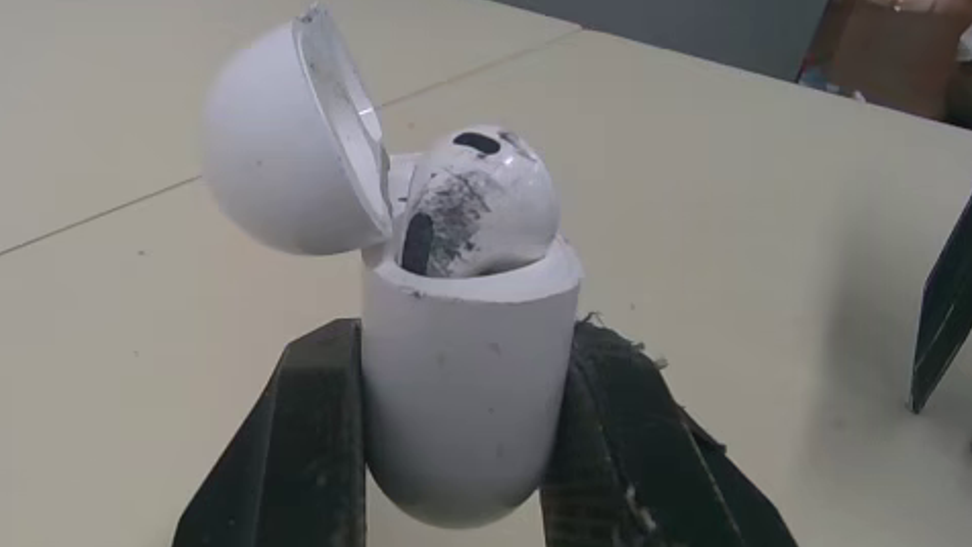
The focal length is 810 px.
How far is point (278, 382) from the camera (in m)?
0.073
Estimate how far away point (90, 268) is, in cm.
26.7
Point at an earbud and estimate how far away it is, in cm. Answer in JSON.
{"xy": [484, 201], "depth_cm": 7.0}
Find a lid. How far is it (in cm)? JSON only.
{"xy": [297, 160], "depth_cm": 6.7}
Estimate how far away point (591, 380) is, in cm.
7.4
